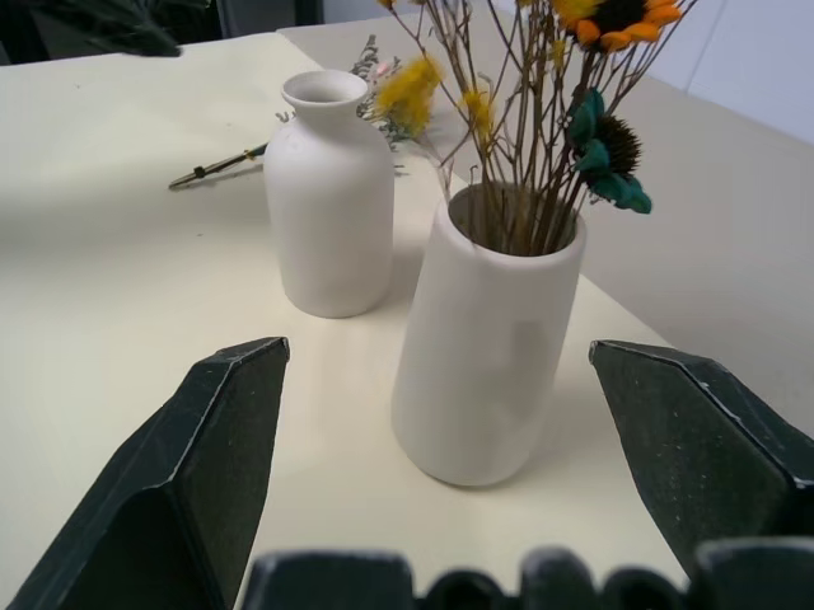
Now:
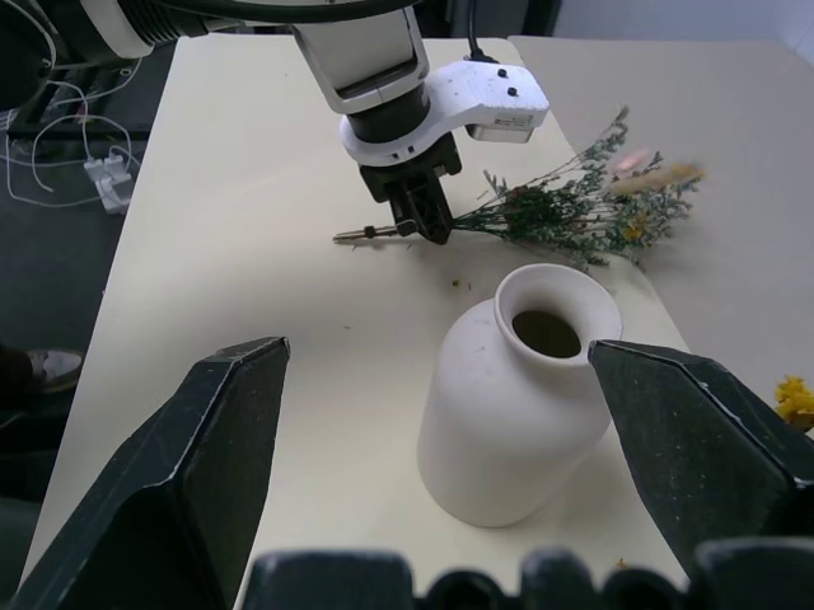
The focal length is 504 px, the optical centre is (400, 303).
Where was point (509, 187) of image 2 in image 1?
hidden
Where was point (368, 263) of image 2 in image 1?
[204, 196]
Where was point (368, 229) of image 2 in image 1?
[197, 170]
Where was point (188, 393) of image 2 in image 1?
on the gripper
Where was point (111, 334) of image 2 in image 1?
out of view
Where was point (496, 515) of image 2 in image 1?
[355, 306]
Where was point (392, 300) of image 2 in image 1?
[233, 216]
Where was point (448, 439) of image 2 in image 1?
[293, 244]
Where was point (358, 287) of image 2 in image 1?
[200, 215]
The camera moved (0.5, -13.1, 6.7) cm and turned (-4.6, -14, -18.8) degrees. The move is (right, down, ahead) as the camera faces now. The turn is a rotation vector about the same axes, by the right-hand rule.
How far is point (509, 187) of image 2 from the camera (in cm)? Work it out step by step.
Match in image 1: hidden, so can't triangulate
Depth ≈ 45.8 cm
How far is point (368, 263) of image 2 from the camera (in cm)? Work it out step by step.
Match in image 1: (204, 196)
Lens distortion: small
Corrected for the turn = (204, 196) rotated by (4.6, 14, 18.8) degrees = (380, 124)
Disparity in y = 124 - 263 = -139 px
Pixels from centre = 124 - 303 = -179 px
Depth = (focal length * move down - pixels from centre * move ahead) / disparity = (504 * (-13.1) - (-179) * 6.7) / (-139) = (-6602.4 - (-1199.3)) / (-139) = -5403.1 / (-139) = 38.9 cm
